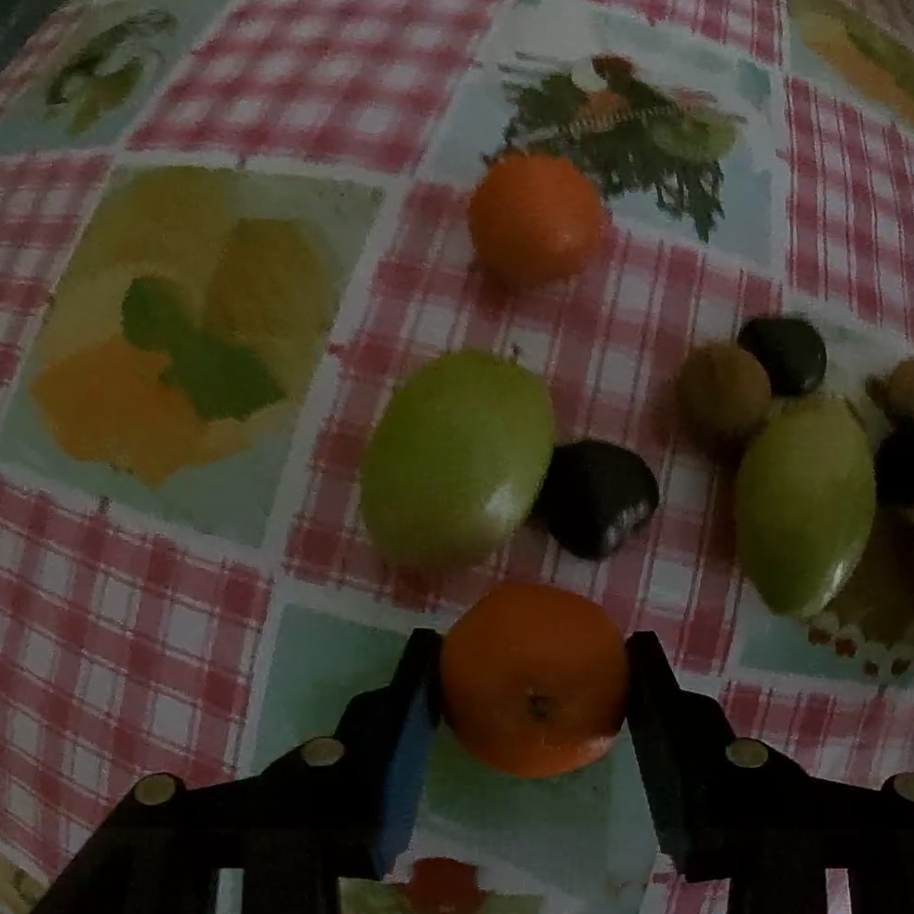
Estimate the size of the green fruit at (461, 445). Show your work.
Physical size ≈ 5.0 cm
Edges: (415, 568), (496, 356)
Size in pixels = sqrt((496 - 415)^2 + (568 - 356)^2) = 227 px
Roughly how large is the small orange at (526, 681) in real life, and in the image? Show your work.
Physical size ≈ 3.5 cm
Edges: (441, 681), (628, 681)
Size in pixels = 628 - 441 = 187 px
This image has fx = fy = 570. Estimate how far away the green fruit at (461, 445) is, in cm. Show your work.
Distance from the camera = focal length * physical size / size in pixels = 570 * 5.0 / 227 = 12.6 cm
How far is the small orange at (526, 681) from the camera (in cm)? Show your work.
Distance from the camera = focal length * physical size / size in pixels = 570 * 3.5 / 187 = 10.7 cm
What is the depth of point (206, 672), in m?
0.13
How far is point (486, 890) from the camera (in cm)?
13.0
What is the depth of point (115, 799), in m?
0.12
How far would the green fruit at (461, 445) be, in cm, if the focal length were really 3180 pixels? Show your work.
Distance from the camera = focal length * physical size / size in pixels = 3180 * 5.0 / 227 = 70.0 cm
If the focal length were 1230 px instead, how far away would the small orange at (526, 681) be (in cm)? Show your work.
Distance from the camera = focal length * physical size / size in pixels = 1230 * 3.5 / 187 = 23.0 cm
